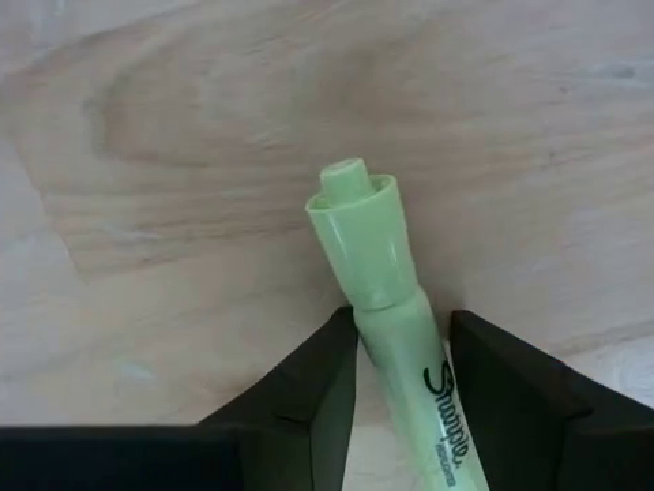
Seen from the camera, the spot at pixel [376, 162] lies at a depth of 9.3 cm.
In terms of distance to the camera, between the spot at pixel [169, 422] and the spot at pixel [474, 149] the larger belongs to the spot at pixel [169, 422].
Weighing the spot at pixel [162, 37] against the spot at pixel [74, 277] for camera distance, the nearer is the spot at pixel [162, 37].
